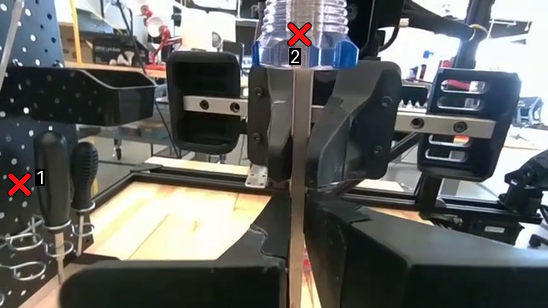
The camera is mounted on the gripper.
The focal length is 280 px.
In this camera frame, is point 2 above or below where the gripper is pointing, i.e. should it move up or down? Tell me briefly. From the wrist cam's viewpoint, getting the tool on point 2 means going up.
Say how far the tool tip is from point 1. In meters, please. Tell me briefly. Right now, point 1 is 0.348 meters from the gripper tips.
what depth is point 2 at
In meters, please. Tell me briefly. The distance from the camera to point 2 is 0.088 meters.
